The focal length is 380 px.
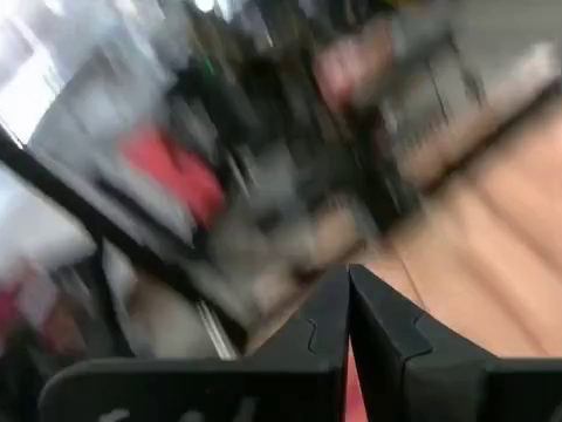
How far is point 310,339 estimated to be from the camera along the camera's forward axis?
0.207ft

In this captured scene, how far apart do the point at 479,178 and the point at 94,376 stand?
0.581 meters

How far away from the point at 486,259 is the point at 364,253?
212 millimetres

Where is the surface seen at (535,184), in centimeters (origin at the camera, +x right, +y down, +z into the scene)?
(31.6, -3.3, 44.1)

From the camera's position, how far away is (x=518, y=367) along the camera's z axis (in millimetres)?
33

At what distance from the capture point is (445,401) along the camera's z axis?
0.148 feet

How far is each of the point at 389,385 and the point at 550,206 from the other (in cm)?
44.4

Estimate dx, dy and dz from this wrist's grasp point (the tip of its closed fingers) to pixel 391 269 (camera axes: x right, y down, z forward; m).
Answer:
(0.139, 0.064, 0.422)

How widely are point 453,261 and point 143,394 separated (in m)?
0.477

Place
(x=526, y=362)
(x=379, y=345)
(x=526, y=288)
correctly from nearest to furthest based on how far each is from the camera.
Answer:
(x=526, y=362), (x=379, y=345), (x=526, y=288)

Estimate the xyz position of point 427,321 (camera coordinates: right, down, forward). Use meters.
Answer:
(0.027, 0.021, 0.068)

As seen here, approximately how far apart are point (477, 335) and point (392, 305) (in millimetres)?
353

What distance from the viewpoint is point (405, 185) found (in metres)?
0.643

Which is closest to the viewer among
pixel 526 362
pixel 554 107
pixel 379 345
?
pixel 526 362

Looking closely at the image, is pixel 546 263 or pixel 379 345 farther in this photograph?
pixel 546 263

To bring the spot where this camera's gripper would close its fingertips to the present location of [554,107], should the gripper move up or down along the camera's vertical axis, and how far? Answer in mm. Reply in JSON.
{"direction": "up", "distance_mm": 170}

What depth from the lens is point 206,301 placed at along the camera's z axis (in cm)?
69.1

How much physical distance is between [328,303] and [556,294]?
36.1 cm

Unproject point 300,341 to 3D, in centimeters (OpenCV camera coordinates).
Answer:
(0.3, 2.2, 6.2)

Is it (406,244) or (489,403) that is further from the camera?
(406,244)

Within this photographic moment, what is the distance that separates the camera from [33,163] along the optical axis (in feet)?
1.895

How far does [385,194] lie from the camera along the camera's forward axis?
629mm

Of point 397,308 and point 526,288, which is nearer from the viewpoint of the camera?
point 397,308

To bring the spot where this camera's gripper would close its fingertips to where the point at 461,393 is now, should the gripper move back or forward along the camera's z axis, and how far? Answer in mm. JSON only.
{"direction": "back", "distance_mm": 67}

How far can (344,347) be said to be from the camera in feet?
0.201

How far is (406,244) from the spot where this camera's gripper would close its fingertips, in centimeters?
46.6

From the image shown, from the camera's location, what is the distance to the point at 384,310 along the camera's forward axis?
0.243 ft
